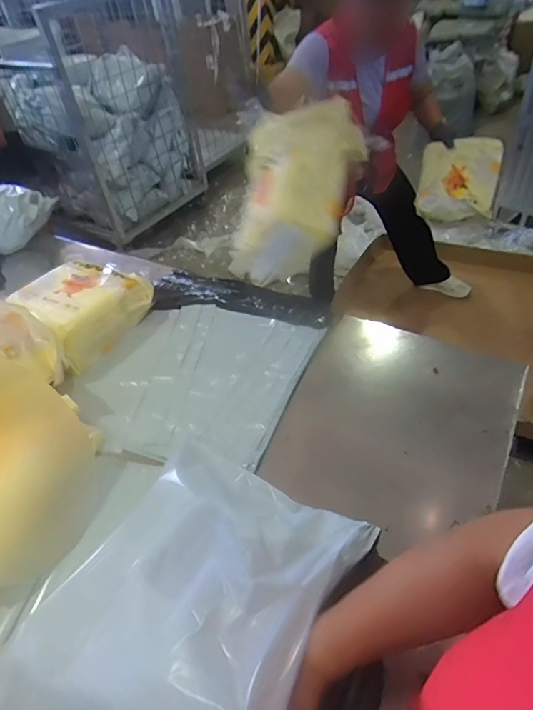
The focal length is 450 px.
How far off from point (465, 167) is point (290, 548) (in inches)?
55.87

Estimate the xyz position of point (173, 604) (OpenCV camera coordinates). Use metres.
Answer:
(-0.098, 0.263, 0.476)

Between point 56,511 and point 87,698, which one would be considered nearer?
point 87,698

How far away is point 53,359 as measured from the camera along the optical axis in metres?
0.796

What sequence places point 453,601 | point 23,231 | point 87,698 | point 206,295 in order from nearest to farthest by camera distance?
point 453,601 < point 87,698 < point 206,295 < point 23,231

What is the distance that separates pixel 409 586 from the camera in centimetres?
41.7

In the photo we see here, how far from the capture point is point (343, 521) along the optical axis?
572mm

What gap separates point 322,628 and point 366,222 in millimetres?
2394

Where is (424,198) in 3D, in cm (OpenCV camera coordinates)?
(54.0, -53.3, 153.8)

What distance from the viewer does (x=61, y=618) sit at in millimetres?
483

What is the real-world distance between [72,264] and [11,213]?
1.508 feet

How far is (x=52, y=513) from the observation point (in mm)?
689

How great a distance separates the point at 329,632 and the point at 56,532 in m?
0.453

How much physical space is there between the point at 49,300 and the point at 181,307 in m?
0.286

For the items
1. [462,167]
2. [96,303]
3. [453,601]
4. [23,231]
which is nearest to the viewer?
[453,601]

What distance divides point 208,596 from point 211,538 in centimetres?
6.2

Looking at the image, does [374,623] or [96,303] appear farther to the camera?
[96,303]

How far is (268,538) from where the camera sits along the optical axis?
1.727 ft

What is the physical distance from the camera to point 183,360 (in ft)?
3.101

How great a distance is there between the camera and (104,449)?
0.807m

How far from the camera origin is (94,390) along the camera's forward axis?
0.884m

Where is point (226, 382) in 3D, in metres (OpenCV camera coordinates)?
(-0.079, 0.055, 0.896)
